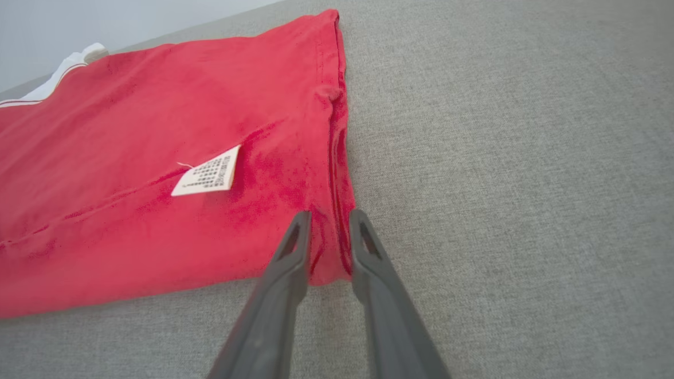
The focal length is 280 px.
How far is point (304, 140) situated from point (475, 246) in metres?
0.105

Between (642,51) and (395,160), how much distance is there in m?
0.187

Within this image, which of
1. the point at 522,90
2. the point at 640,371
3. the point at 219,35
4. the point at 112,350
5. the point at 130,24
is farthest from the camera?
the point at 130,24

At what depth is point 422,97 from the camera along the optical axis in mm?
185

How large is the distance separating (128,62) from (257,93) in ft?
0.519

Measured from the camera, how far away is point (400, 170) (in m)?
0.157

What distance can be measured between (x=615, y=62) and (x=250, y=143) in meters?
0.239

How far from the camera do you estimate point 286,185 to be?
153mm

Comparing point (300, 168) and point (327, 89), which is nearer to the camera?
point (300, 168)

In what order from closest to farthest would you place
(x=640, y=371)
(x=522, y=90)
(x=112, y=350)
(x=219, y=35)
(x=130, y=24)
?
(x=640, y=371) → (x=112, y=350) → (x=522, y=90) → (x=219, y=35) → (x=130, y=24)

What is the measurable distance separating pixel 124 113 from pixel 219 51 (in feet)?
0.311

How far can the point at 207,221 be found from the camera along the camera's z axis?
6.00 inches

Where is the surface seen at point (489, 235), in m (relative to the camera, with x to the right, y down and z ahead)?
(0.072, 0.022, 0.129)

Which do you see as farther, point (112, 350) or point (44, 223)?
point (44, 223)

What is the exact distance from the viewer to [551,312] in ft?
0.354

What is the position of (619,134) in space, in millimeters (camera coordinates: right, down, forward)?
(151, -30, 145)

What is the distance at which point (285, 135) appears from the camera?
0.166 metres

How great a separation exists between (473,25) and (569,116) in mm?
114

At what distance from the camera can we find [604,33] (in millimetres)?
196

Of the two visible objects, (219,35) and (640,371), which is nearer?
(640,371)

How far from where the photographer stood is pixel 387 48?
22.4 cm

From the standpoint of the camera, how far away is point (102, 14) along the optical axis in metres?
0.514

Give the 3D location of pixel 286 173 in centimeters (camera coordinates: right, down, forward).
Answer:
(-2.7, -0.9, 15.5)
